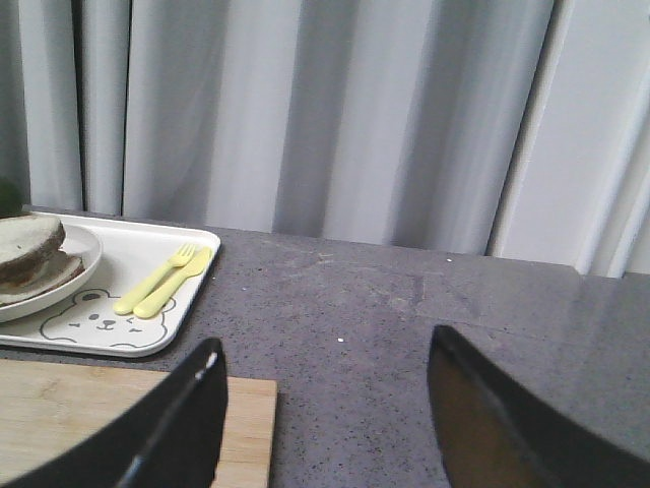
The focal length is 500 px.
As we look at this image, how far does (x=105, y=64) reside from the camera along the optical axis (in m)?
0.652

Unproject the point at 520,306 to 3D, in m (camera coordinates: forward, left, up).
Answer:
(0.624, -0.246, -0.092)

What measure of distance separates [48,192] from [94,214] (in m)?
0.074

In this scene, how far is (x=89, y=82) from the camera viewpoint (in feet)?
2.192

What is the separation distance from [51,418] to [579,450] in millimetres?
387

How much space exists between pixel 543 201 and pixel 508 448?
703 mm

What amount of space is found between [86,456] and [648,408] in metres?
0.544

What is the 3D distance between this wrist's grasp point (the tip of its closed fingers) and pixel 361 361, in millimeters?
386

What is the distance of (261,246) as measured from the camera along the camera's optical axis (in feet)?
2.285

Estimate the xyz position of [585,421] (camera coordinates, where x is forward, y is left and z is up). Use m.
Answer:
(0.447, -0.233, -0.167)

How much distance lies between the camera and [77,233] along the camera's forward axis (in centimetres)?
61.4

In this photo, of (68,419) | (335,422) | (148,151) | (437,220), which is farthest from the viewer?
(437,220)

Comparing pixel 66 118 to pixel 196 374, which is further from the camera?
pixel 66 118

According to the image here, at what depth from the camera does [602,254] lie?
2.381 ft

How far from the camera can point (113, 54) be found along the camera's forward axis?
64.9cm

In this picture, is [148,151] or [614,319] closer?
[614,319]

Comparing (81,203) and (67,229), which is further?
(81,203)

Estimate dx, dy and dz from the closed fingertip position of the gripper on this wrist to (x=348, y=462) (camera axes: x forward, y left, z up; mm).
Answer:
(260, -17, -140)

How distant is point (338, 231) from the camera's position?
2.550 feet

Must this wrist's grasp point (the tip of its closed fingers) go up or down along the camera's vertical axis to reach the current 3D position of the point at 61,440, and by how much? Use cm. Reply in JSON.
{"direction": "down", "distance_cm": 11.0}

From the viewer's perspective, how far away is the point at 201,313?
1.746 ft

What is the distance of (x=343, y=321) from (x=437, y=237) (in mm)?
283

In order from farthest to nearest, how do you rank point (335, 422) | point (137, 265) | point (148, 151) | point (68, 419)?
1. point (148, 151)
2. point (137, 265)
3. point (335, 422)
4. point (68, 419)

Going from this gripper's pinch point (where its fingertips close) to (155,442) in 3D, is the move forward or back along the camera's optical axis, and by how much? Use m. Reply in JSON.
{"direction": "back", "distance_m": 0.044}

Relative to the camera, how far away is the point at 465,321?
0.577 metres

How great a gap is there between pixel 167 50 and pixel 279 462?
0.528 metres

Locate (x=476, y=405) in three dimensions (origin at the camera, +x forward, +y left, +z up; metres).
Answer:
(0.083, -0.026, -0.029)
